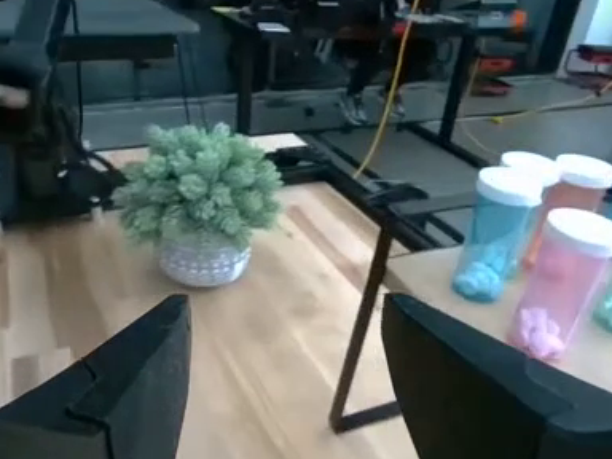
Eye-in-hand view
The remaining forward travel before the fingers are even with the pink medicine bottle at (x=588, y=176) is 14.2 cm.
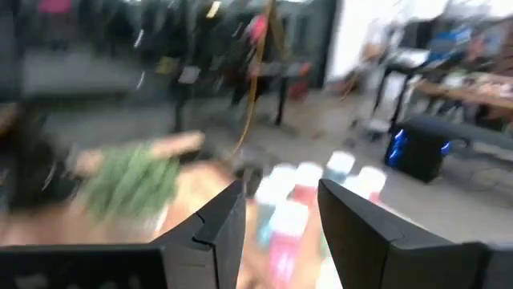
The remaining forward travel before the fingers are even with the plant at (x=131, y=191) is 23.5 cm.
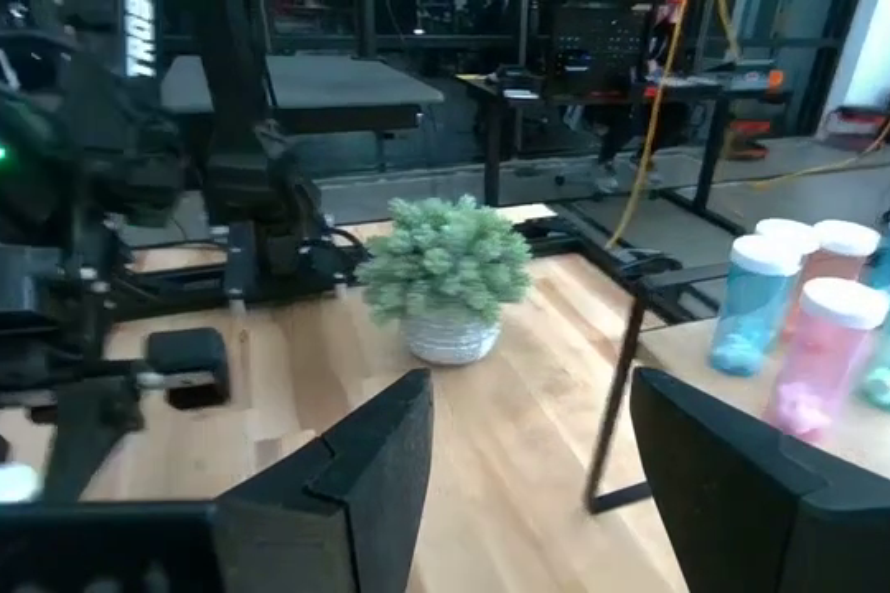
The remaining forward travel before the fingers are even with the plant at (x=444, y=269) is 30.4 cm.
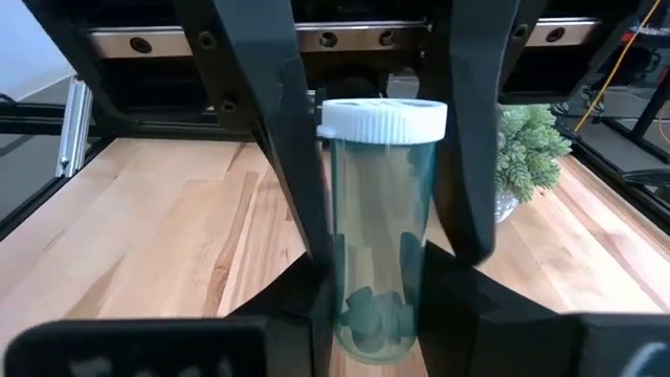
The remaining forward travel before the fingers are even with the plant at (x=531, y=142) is 22.4 cm.
